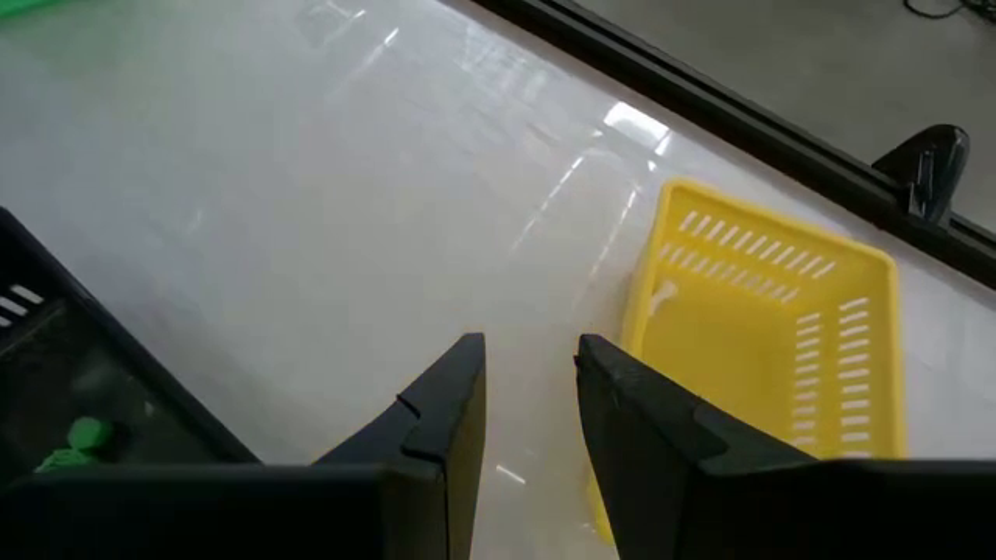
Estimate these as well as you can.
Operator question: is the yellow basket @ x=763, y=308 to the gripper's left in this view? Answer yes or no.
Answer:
No.
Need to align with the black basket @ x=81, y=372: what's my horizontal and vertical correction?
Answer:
Left 184 millimetres, down 57 millimetres.
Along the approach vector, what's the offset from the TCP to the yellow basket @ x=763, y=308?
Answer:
147 millimetres.
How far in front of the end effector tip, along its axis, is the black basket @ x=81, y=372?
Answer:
87 millimetres.
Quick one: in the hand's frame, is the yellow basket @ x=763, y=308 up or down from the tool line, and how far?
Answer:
Down 54 millimetres.
